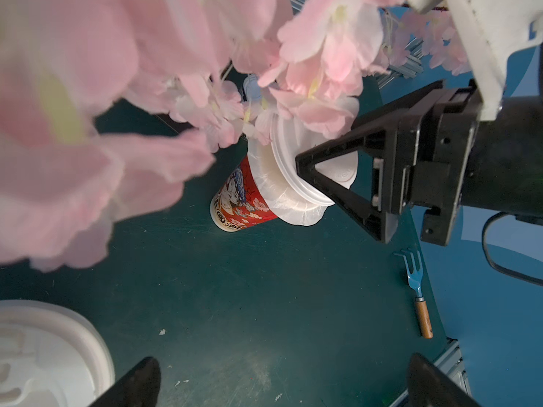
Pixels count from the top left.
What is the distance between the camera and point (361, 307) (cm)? Point (361, 307) sits about 46.2 centimetres away.
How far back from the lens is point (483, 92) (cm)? About 10.6 centimetres from the camera.
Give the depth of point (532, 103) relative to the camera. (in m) That's 0.112 metres.
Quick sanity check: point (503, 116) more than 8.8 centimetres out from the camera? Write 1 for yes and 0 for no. 1
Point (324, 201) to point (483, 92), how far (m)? I'd say 0.110 metres.
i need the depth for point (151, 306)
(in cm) Estimated at 29.0 centimetres.
